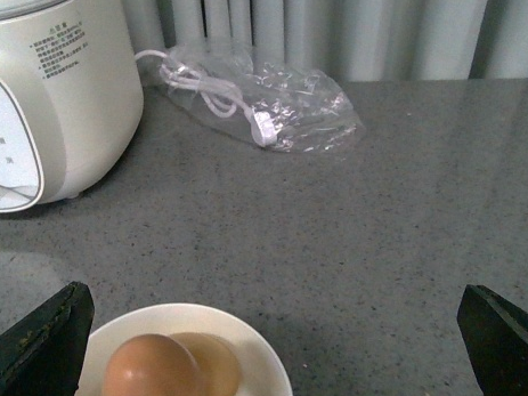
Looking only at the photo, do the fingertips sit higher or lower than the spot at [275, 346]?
higher
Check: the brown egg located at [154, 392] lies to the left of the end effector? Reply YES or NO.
YES
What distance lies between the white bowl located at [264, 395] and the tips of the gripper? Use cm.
14.5
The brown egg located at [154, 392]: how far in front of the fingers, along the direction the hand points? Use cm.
4.1
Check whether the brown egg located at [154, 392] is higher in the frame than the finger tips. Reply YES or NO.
NO
